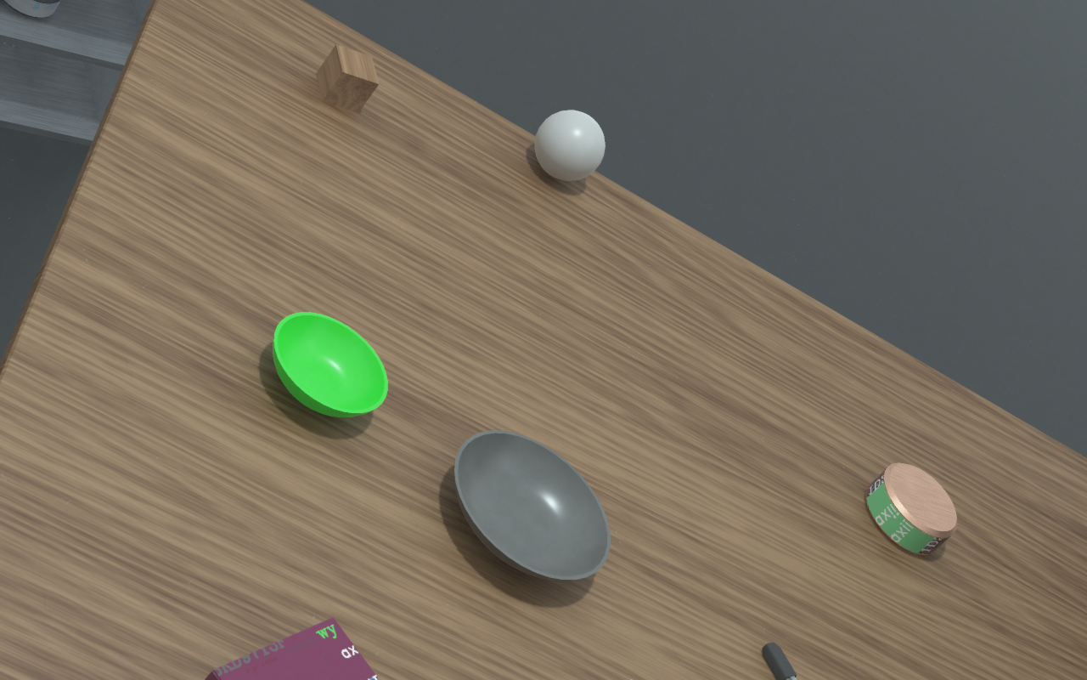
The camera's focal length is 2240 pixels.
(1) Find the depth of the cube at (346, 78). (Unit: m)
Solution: Around 2.0 m.
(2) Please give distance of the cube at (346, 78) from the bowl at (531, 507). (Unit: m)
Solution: Around 0.4 m.
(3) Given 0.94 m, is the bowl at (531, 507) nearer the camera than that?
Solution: Nope.
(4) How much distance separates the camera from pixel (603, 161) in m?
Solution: Around 3.9 m.
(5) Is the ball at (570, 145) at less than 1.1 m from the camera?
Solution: Nope.
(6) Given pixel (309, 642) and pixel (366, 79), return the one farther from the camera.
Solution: Pixel (366, 79).
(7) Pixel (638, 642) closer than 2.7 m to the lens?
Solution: Yep.
